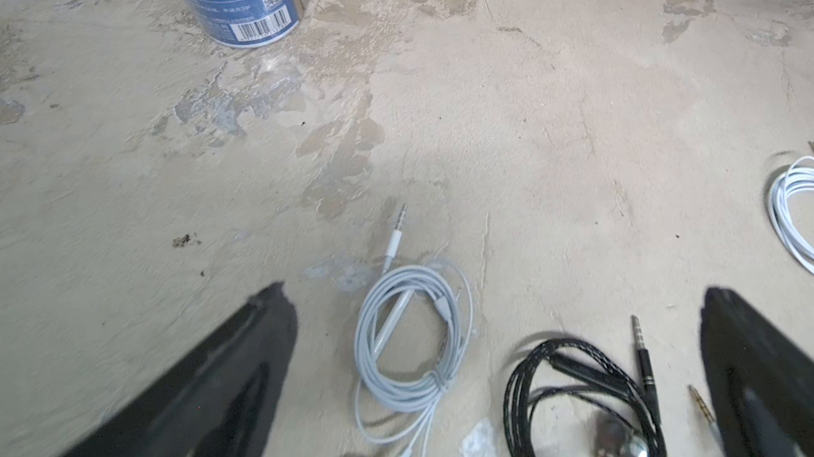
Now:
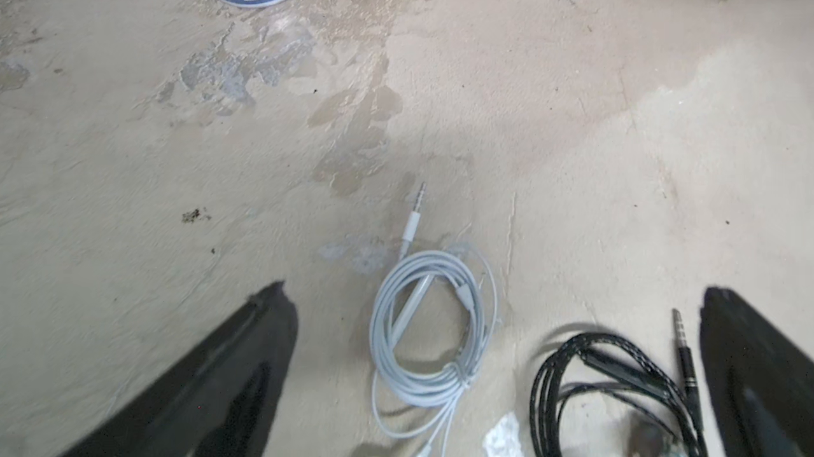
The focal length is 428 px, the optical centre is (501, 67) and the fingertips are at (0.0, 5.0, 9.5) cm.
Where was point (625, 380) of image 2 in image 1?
[590, 381]
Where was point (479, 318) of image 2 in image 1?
[456, 329]
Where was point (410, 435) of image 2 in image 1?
[392, 439]
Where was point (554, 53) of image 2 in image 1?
[522, 88]
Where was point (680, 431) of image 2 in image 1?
[640, 425]
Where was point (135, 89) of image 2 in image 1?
[129, 122]
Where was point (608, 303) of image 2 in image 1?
[573, 312]
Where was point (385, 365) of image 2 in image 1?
[369, 375]
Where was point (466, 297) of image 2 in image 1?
[444, 309]
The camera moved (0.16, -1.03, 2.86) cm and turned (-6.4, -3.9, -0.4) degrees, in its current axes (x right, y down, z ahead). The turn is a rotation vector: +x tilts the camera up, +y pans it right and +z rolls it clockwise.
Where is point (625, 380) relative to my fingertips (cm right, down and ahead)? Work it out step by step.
Match in image 1: (590, 381)
Lens distortion: small
Corrected for the turn = (590, 381) rotated by (6.4, 3.9, 0.4) degrees = (611, 318)
Parallax in y = 318 − 380 = -62 px
Pixels from centre = 318 − 67 = 251 px
Depth = (focal length × move down − pixels from centre × move ahead) / parallax = (428 × (-1.03) − 251 × 2.86) / (-62) = (-440.84 − 717.86) / (-62) = -1158.7 / (-62) = 18.7 cm
Right of the camera ≈ 5.4 cm
Down from the camera ≈ 12.9 cm
From the fingertips = (right, down, depth) − fingertips = (5.4, 12.9, 18.7) − (0.0, 5.0, 9.5) = (5.4, 7.9, 9.2) cm
Between the fingers? no
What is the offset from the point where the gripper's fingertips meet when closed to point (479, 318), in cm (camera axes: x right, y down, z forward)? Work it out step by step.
Match in image 1: (456, 329)
Lens distortion: small
Corrected for the turn = (456, 329) rotated by (6.4, 3.9, 0.4) degrees = (486, 266)
Parallax in y = 266 − 318 = -52 px
Pixels from centre = 266 − 67 = 199 px
Depth = (focal length × move down − pixels from centre × move ahead) / parallax = (428 × (-1.03) − 199 × 2.86) / (-52) = (-440.84 − 569.14) / (-52) = -1009.98 / (-52) = 19.4 cm
Right of the camera ≈ -1.0 cm
Down from the camera ≈ 10.7 cm
From the fingertips = (right, down, depth) − fingertips = (-1.0, 10.7, 19.4) − (0.0, 5.0, 9.5) = (-1.0, 5.7, 9.9) cm
Between the fingers? no
